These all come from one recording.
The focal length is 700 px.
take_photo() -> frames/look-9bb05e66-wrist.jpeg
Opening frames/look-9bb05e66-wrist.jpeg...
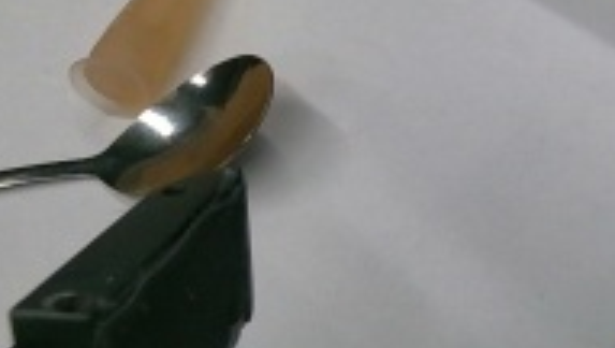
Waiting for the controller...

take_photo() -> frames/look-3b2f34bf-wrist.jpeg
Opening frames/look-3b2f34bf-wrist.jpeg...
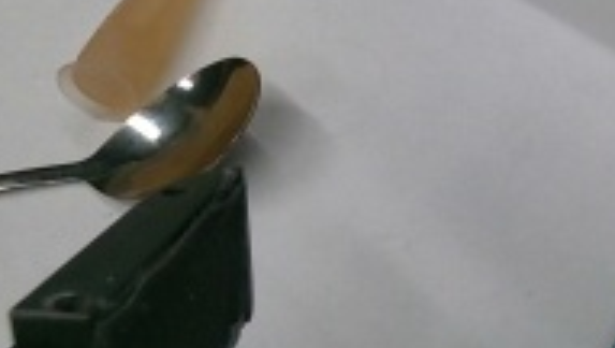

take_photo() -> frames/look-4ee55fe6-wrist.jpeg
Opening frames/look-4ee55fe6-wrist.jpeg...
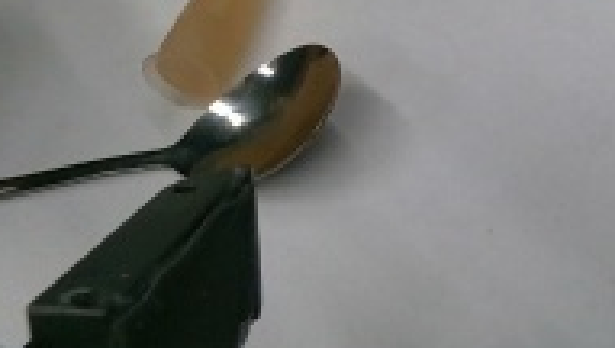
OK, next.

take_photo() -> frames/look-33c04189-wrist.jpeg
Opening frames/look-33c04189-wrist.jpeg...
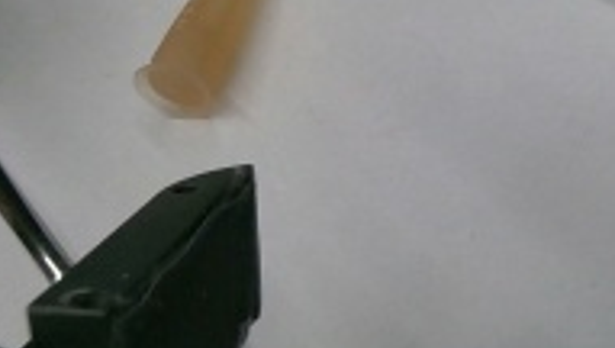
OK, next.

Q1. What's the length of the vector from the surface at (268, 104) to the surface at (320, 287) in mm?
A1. 60 millimetres

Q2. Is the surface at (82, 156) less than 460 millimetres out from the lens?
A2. yes

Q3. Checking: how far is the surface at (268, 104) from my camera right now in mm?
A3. 199 millimetres

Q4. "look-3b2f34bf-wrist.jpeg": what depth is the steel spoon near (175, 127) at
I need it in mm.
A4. 170 millimetres

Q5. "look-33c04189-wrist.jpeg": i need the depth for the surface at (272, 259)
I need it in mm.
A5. 169 millimetres

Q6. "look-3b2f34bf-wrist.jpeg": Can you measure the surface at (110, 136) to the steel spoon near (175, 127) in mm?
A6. 22 millimetres

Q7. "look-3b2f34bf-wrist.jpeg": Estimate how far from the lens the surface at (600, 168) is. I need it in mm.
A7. 157 millimetres

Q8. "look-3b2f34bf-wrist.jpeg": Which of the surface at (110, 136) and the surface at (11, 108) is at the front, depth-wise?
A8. the surface at (110, 136)

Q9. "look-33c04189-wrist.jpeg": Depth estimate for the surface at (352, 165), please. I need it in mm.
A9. 179 millimetres

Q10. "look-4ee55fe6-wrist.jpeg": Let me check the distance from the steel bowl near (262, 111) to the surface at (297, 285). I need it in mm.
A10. 42 millimetres

